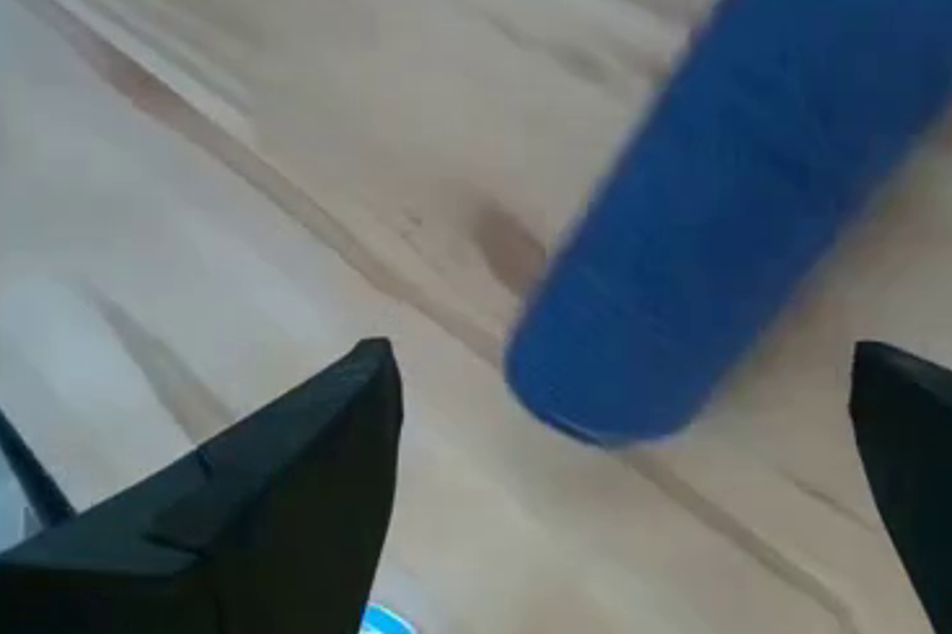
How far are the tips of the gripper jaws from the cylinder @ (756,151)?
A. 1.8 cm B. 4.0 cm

B.

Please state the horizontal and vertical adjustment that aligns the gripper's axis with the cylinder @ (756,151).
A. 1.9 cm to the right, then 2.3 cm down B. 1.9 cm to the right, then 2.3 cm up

B.

